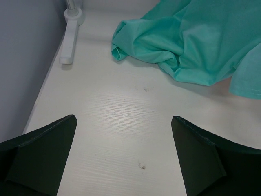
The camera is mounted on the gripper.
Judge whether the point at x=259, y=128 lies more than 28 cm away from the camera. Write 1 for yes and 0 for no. 1
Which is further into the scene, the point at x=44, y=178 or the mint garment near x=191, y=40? I think the mint garment near x=191, y=40.
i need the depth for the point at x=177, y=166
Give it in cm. About 34.4 cm from the camera.
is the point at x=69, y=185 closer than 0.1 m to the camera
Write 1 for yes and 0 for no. 0
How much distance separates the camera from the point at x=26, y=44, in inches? Estimated at 15.1 in.
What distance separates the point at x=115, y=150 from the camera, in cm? Maybe 35.9 cm.
